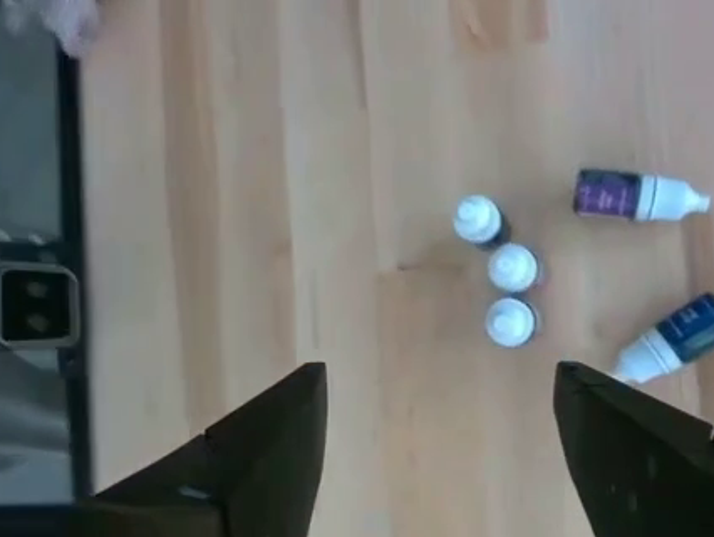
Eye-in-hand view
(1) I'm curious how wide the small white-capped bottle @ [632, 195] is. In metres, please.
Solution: 0.017 metres
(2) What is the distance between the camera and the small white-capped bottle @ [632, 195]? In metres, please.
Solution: 0.206 metres
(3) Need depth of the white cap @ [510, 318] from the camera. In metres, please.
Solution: 0.201 metres
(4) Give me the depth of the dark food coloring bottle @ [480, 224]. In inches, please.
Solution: 8.0 inches
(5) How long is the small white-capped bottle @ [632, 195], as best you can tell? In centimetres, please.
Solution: 4.9 centimetres
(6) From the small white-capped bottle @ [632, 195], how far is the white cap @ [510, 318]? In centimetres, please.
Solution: 6.6 centimetres
